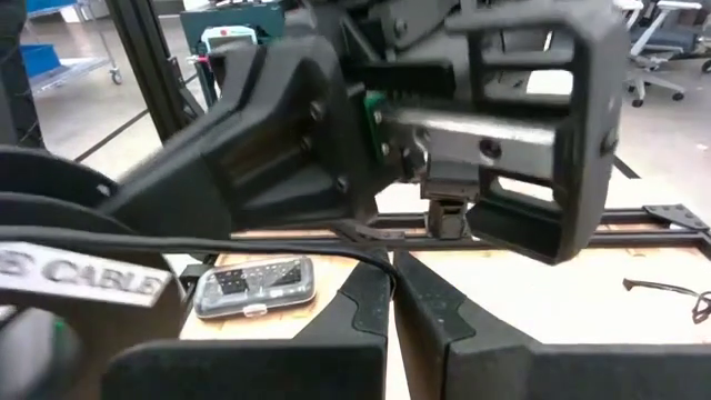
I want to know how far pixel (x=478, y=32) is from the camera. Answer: 7.8 centimetres
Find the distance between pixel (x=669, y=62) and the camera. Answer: 344.7 centimetres
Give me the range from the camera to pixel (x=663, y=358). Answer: 3.5 centimetres
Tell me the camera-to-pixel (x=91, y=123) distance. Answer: 300.8 centimetres
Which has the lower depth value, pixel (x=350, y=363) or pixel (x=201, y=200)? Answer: pixel (x=350, y=363)
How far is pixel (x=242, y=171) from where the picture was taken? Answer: 10.3 centimetres
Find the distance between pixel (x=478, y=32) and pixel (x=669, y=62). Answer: 469.2 centimetres
